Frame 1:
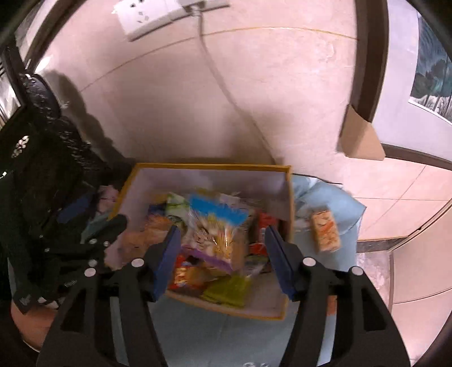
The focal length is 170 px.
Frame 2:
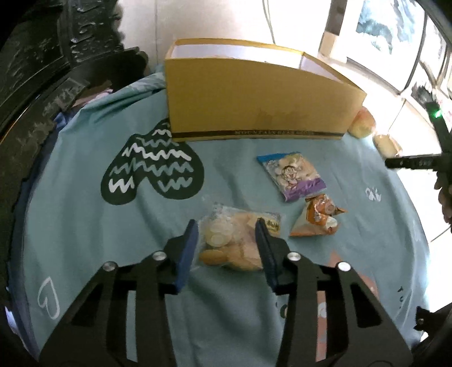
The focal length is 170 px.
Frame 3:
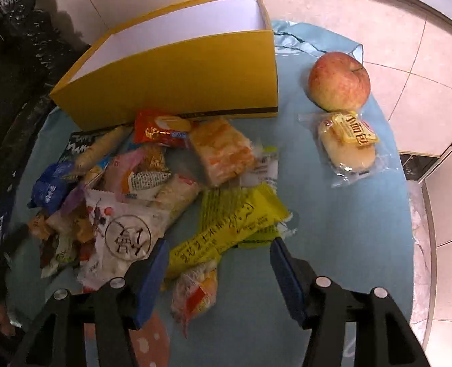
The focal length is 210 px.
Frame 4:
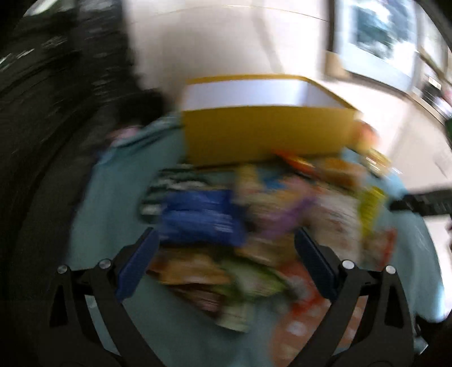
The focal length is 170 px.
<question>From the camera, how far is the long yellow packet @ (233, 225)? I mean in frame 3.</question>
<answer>I'd say 170 millimetres.</answer>
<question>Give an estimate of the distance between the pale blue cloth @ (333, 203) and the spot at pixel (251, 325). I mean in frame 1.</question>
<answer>The distance is about 291 millimetres.</answer>
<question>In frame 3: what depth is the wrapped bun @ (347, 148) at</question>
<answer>I'd estimate 172 millimetres.</answer>
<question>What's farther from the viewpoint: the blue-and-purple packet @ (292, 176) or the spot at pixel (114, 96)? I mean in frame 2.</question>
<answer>The spot at pixel (114, 96) lies farther out.</answer>
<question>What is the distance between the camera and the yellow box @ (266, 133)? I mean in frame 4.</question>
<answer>The camera is 261 millimetres from the yellow box @ (266, 133).</answer>
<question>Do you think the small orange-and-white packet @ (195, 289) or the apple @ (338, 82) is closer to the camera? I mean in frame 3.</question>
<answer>The small orange-and-white packet is nearer.</answer>
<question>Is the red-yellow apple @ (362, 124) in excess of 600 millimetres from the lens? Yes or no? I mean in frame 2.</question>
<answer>No.</answer>
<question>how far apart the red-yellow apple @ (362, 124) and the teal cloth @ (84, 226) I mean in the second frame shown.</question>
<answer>I get 507 millimetres.</answer>
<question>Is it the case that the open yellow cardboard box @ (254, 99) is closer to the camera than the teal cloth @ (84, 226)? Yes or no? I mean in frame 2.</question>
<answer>No.</answer>
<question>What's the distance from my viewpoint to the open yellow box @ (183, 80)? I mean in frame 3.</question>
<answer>205 millimetres or so.</answer>
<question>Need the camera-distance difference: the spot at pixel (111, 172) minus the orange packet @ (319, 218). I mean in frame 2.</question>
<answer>39 millimetres farther.</answer>
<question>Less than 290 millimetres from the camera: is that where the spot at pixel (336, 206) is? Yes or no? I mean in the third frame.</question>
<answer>Yes.</answer>
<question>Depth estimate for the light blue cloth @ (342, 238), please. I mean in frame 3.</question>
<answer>Somewhere near 171 millimetres.</answer>
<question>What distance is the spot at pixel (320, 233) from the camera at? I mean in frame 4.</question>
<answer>The spot at pixel (320, 233) sits about 160 millimetres away.</answer>
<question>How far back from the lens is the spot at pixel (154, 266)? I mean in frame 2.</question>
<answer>Depth: 68 millimetres.</answer>
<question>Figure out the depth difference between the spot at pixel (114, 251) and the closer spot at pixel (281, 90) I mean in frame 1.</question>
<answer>It's 52 millimetres farther away.</answer>
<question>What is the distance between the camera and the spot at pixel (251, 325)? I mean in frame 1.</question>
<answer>Approximately 231 millimetres.</answer>
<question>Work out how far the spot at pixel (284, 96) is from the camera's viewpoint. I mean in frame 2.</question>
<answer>Around 202 millimetres.</answer>
